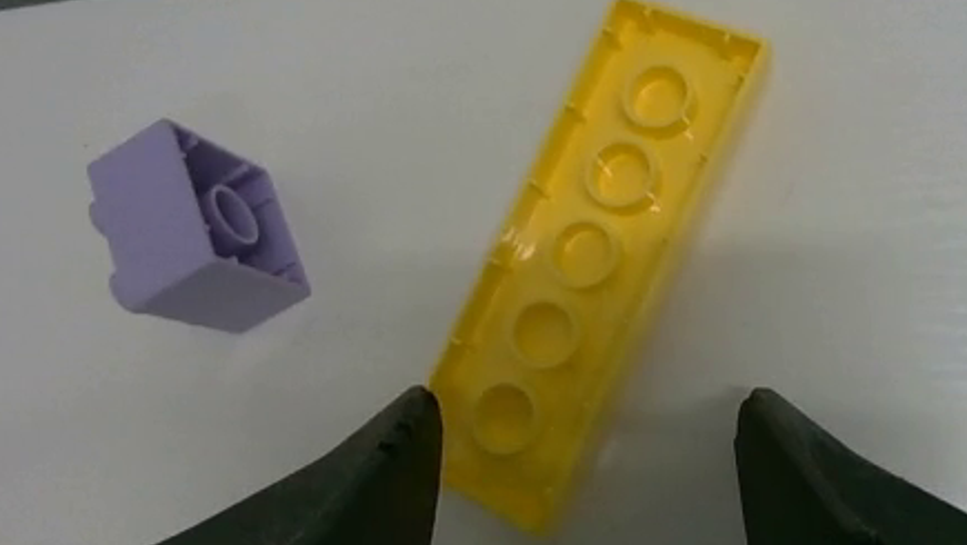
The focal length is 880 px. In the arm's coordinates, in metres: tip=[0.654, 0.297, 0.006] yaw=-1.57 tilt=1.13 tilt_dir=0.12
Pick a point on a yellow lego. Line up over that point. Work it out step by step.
Yellow lego: at (556, 314)
Spot straight below the gripper: (591, 413)
Gap right in the image ≈ -0.006 m
Gap up in the image ≈ 0.018 m
Image right, in the arm's axes = (cos(yaw), sin(yaw)) = (cos(-1.57), sin(-1.57)) = (0.001, -1.000)
Image up, in the arm's axes = (-sin(yaw), cos(yaw)) = (1.000, 0.001)
Move = gap right * image right + gap up * image up = -0.006 * (0.001, -1.000) + 0.018 * (1.000, 0.001) = (0.018, 0.006) m
Target = tip + move = (0.654, 0.297) + (0.018, 0.006) = (0.672, 0.303) m
Length of the move = sqrt(0.018^2 + 0.006^2) = 0.019 m
Lined up before moving (within 0.02 m)? 0.019 < 0.02, so yes
